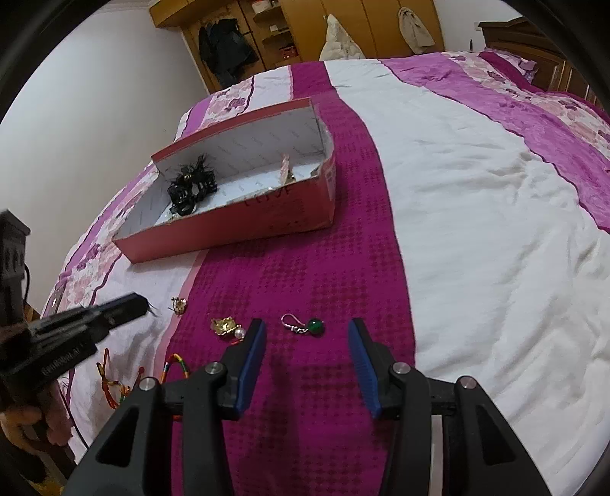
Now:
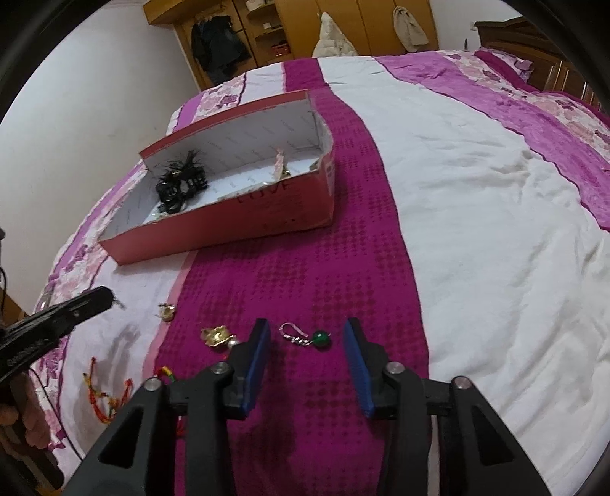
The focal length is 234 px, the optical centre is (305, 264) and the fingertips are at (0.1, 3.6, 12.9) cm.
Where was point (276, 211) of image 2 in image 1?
[280, 213]
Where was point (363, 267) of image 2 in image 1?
[358, 265]
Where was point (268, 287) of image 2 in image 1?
[272, 283]
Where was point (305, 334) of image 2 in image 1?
[303, 324]
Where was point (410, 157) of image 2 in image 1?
[407, 161]
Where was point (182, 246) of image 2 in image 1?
[193, 246]
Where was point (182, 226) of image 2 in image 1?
[193, 228]
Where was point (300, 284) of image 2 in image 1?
[300, 279]
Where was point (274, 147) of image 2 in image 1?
[280, 152]
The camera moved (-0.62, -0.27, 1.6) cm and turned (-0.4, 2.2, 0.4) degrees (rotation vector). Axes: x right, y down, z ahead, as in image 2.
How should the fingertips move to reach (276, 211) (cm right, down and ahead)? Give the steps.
Same point in image 1: (280, 213)
Lens distortion: small
Without the rotation = (280, 213) rotated by (0.4, -2.2, -0.4) degrees = (270, 211)
Parallax in x = 270 - 276 = -6 px, too small to triangulate
Estimated depth ≈ 17.2 cm
Right of the camera = (x - centre x) * depth / focal length = (276 - 305) * 17.2 / 234 = -2.1 cm
Down from the camera = (y - centre y) * depth / focal length = (211 - 264) * 17.2 / 234 = -3.9 cm
Offset = (right, down, depth) - fingertips = (-2.1, -3.9, 17.2) - (0.1, 3.6, 12.9) = (-2.2, -7.5, 4.3) cm
Would the fingertips close on that exact spot? no
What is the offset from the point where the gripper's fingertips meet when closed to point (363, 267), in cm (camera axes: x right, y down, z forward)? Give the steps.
Same point in image 1: (358, 265)
Lens distortion: small
Without the rotation = (358, 265) rotated by (0.4, -2.2, -0.4) degrees = (349, 263)
Parallax in x = 349 - 363 = -14 px
Pixels from centre = 349 - 305 = 44 px
Depth = (focal length * move right - pixels from centre * move ahead) / parallax = (234 * (-0.62) - 44 * 1.6) / (-14) = (-145.08 - 70.4) / (-14) = -215.48 / (-14) = 15.4 cm
Right of the camera = (x - centre x) * depth / focal length = (363 - 305) * 15.4 / 234 = 3.8 cm
Down from the camera = (y - centre y) * depth / focal length = (267 - 264) * 15.4 / 234 = 0.2 cm
Offset = (right, down, depth) - fingertips = (3.8, 0.2, 15.4) - (0.1, 3.6, 12.9) = (3.7, -3.4, 2.5) cm
Would the fingertips close on that exact spot? no
